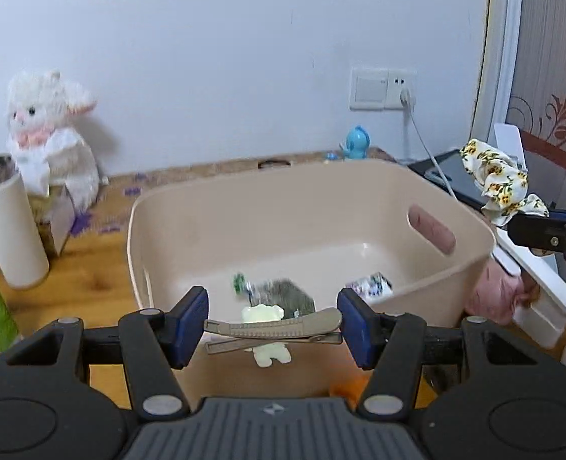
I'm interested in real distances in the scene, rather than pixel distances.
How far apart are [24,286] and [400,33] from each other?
0.812 meters

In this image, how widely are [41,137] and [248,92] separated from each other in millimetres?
376

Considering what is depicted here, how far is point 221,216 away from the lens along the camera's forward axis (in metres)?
0.392

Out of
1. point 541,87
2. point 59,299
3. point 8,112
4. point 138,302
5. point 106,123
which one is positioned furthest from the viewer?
point 541,87

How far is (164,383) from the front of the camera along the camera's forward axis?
68mm

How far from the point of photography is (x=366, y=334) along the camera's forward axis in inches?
4.21

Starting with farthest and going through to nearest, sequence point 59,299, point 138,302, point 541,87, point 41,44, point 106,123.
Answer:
point 541,87, point 106,123, point 41,44, point 59,299, point 138,302

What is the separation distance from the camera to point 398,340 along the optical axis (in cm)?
8.8

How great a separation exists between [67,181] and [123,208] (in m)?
0.101

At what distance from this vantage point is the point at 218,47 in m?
0.594

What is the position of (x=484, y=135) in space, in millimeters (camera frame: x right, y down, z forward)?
(557, -250, 906)

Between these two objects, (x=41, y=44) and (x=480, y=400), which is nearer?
(x=480, y=400)

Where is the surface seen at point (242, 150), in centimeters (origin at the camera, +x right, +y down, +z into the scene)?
(-7.9, -15.5, 71.9)

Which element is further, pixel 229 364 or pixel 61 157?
pixel 61 157

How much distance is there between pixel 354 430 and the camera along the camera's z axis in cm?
5.5

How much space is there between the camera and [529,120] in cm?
77.6

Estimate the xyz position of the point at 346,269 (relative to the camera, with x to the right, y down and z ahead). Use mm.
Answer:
(75, 48, 441)

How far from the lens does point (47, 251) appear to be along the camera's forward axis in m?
0.429

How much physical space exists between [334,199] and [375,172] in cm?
5.9

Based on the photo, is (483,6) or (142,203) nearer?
(142,203)

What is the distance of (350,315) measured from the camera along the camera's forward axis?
0.420ft

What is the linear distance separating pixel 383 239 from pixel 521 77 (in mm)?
694

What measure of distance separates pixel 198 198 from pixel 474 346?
1.068 feet
